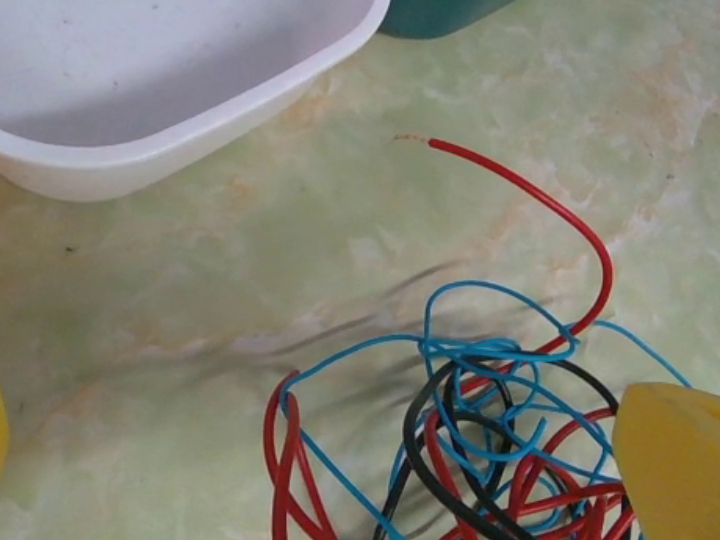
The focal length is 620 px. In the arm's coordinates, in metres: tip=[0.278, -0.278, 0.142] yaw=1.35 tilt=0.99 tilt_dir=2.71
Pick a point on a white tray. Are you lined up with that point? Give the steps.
White tray: pixel (193, 121)
Spot straight below the gripper: (194, 425)
Gap right in the image ≈ -0.017 m
Gap up in the image ≈ 0.076 m
Image right, in the arm's axes = (cos(yaw), sin(yaw)) = (cos(1.35), sin(1.35)) = (0.219, 0.976)
Image up, in the arm's axes = (-sin(yaw), cos(yaw)) = (-0.976, 0.219)
Move = gap right · image right + gap up · image up = -0.017 · (0.219, 0.976) + 0.076 · (-0.976, 0.219) = (-0.078, 0.000) m
Goal = tip + move = (0.278, -0.278) + (-0.078, 0.000) = (0.200, -0.278) m
Length of the move = √((-0.078)² + 0.000²) = 0.078 m
Lined up (within 0.02 m)? 0.078 ≥ 0.02, so no
